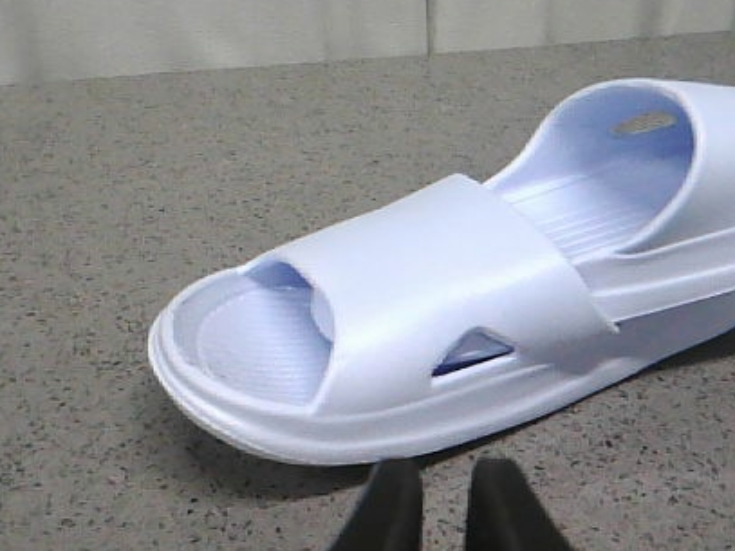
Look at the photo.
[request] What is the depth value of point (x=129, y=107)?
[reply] 521 millimetres.
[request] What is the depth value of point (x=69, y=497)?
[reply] 271 millimetres.
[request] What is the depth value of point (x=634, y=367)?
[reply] 310 millimetres.
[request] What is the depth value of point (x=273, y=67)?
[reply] 584 millimetres.
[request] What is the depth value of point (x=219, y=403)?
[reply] 246 millimetres.
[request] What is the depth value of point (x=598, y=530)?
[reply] 258 millimetres.
